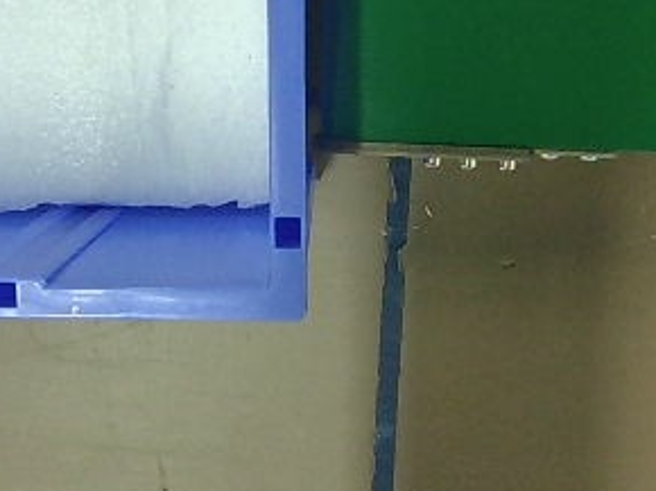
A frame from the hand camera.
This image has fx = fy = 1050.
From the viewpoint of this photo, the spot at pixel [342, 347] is 49.0 cm away.
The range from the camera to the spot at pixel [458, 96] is 39.5 cm.
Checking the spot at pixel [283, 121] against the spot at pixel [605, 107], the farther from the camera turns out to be the spot at pixel [605, 107].
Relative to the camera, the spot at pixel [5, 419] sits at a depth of 50.0 cm.
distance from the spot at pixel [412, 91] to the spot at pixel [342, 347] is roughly 14.4 cm
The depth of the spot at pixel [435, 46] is 39.2 cm.
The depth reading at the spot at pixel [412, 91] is 39.5 cm.
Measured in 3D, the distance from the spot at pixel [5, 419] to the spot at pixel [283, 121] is 24.7 cm.
